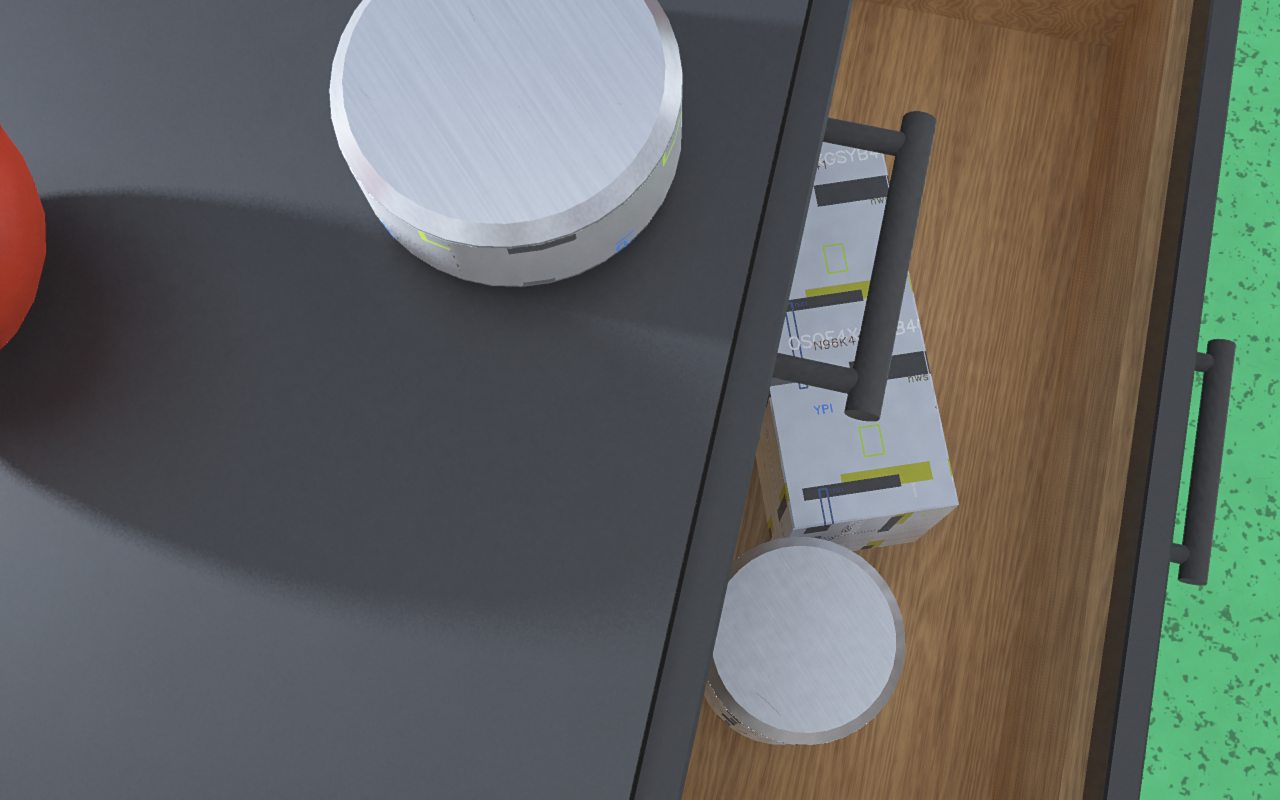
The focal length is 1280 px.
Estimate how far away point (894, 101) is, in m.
0.633
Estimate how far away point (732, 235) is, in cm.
33.0
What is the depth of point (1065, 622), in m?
0.494
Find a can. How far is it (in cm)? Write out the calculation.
Location: (510, 129)
Endpoints: (339, 143), (680, 143)
Apparent size = 680 − 339 = 341 px
True size ≈ 8.1 cm
Distance from the camera = focal length × true size ÷ apparent size = 1280 × 8.1 ÷ 341 = 30.4 cm
